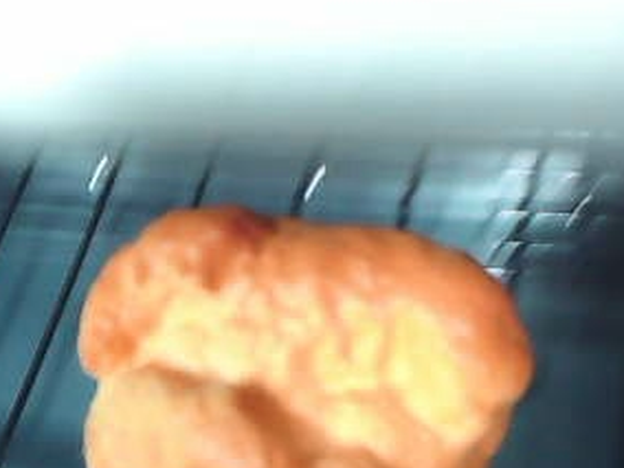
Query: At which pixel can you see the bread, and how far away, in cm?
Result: (299, 409), 10 centimeters
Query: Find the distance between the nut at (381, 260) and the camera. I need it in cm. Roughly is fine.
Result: I can't tell, because I don't see any nut.
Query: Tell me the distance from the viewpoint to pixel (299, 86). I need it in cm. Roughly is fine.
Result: Roughly 18 centimeters
